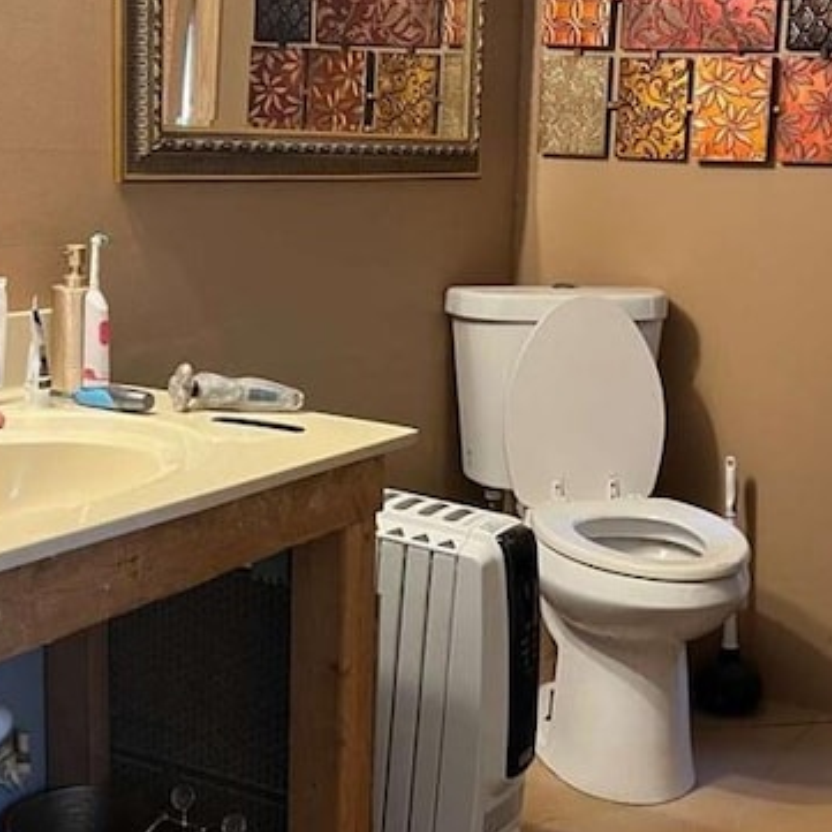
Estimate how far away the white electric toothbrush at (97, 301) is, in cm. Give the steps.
Opposite edges: (96, 234), (95, 386)
True size across the line of sight ≈ 21.4 cm
Size in the image = sqrt((96 - 95)^2 + (386 - 234)^2) = 152 px
Focal length ≈ 1510 px
Depth = focal length * true size / size in the image = 1510 * 21.4 / 152 = 212.6 cm
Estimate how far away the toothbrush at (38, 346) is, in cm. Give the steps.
Opposite edges: (40, 303), (37, 392)
True size across the line of sight ≈ 12.1 cm
Size in the image = sqrt((40 - 37)^2 + (392 - 303)^2) = 89 px
Depth = focal length * true size / size in the image = 1510 * 12.1 / 89 = 205.3 cm
